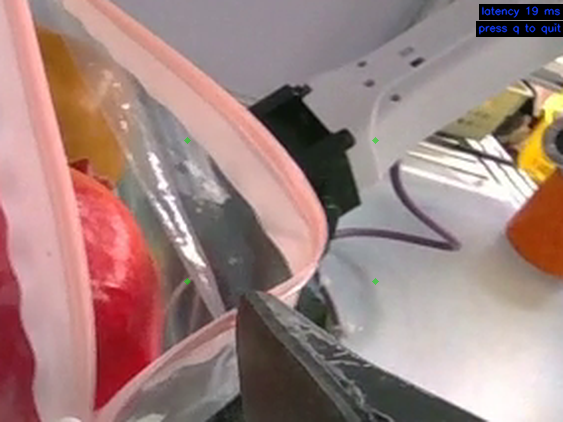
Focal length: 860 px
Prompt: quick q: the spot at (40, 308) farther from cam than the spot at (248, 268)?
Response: No

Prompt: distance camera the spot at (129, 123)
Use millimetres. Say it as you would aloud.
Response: Two hundred two millimetres

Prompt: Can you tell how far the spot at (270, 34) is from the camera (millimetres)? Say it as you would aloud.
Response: Eight hundred fifty-nine millimetres

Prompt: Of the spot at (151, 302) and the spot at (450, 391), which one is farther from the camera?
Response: The spot at (450, 391)

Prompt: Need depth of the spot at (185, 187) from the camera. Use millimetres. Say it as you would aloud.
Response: Two hundred two millimetres

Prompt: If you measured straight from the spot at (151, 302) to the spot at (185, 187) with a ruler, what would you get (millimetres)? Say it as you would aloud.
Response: Thirty-one millimetres

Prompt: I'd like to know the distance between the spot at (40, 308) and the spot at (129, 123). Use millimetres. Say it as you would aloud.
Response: Seventy-four millimetres

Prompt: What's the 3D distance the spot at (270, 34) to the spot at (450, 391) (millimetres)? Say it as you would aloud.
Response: Three hundred seventy-eight millimetres

